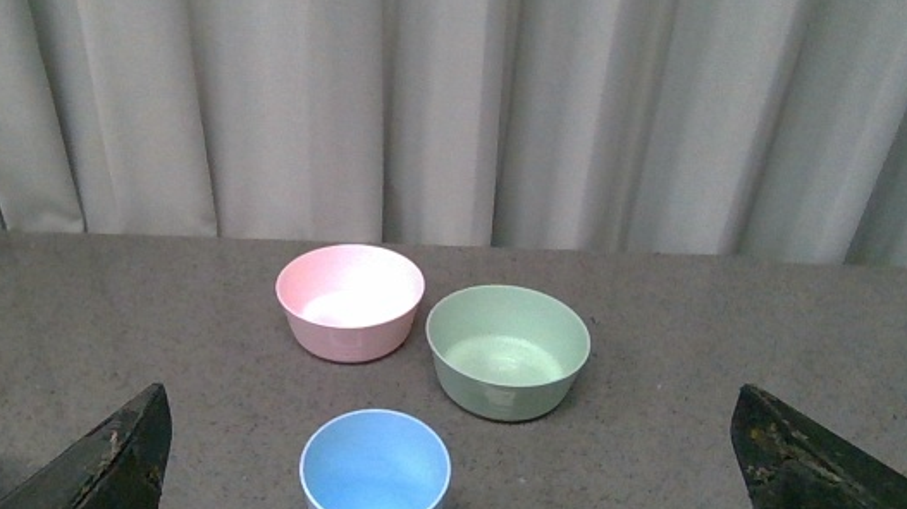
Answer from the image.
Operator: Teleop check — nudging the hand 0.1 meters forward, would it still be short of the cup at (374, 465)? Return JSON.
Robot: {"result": true}
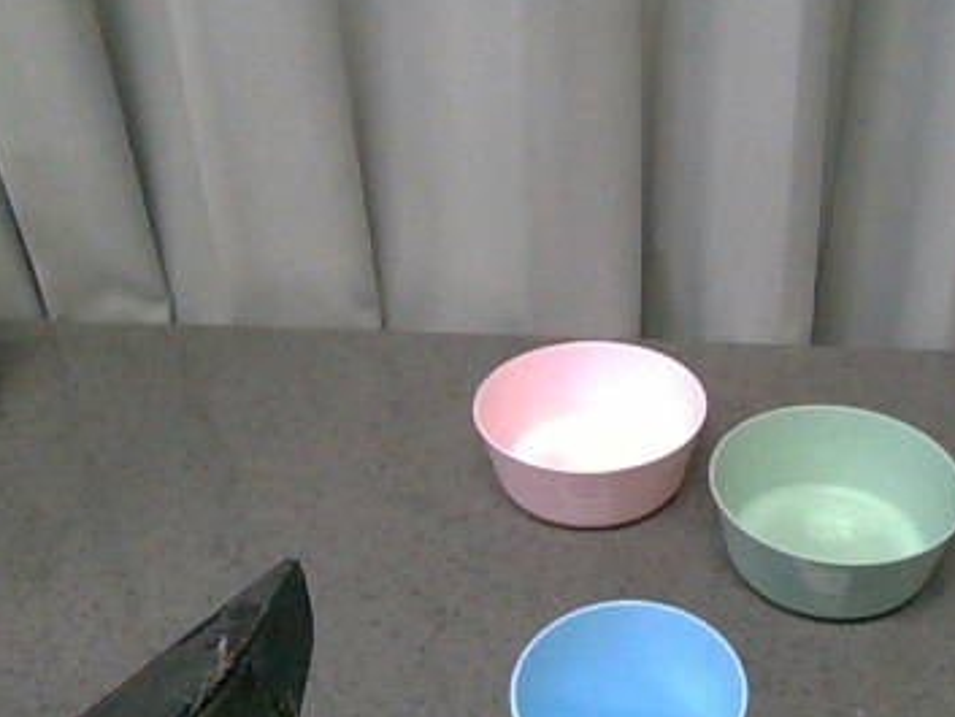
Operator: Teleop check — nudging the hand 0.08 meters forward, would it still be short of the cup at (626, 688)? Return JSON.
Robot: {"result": true}
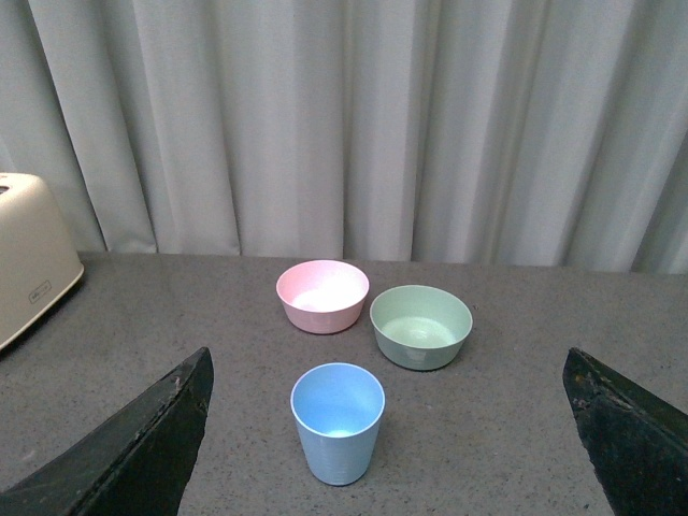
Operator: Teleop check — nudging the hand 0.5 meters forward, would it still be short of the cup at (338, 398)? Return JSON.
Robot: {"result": false}
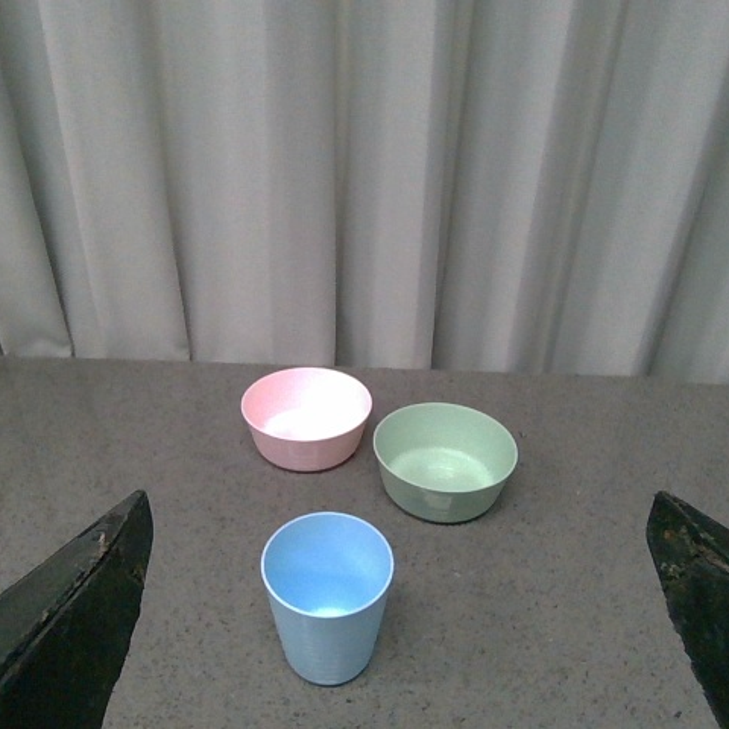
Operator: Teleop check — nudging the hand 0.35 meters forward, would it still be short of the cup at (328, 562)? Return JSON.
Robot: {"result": false}
